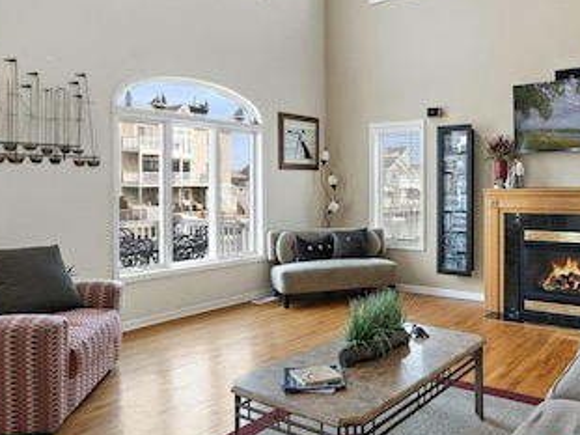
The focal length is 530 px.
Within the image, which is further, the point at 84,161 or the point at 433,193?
the point at 433,193

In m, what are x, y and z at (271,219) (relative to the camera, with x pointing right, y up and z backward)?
(-0.18, -0.01, -6.52)

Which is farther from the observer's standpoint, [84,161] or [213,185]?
[213,185]

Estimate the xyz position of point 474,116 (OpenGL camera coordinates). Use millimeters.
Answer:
(2147, 1165, -5815)

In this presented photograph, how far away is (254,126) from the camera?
6338 millimetres

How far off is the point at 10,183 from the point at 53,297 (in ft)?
3.84

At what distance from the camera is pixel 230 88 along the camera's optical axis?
6.02 m

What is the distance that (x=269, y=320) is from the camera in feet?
17.5

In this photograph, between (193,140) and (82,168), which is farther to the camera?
(193,140)

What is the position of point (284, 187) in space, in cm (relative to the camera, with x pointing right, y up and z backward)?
(-3, 38, -668)

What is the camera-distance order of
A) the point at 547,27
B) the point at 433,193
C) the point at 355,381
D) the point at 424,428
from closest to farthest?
the point at 355,381 < the point at 424,428 < the point at 547,27 < the point at 433,193

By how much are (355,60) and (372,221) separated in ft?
6.98

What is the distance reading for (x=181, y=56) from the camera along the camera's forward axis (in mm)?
5521

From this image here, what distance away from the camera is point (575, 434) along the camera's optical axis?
5.61 ft

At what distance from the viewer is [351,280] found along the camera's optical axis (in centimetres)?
595

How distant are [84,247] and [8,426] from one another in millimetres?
2086

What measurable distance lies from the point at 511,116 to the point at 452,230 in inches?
57.4

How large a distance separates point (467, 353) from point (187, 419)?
5.33 feet

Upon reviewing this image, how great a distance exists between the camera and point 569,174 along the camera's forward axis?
515cm

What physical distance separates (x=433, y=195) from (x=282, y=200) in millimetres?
1872

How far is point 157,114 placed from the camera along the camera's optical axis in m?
5.39

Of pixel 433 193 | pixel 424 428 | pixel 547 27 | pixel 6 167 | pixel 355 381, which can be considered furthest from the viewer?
pixel 433 193

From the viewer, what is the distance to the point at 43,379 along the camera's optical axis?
9.74 feet
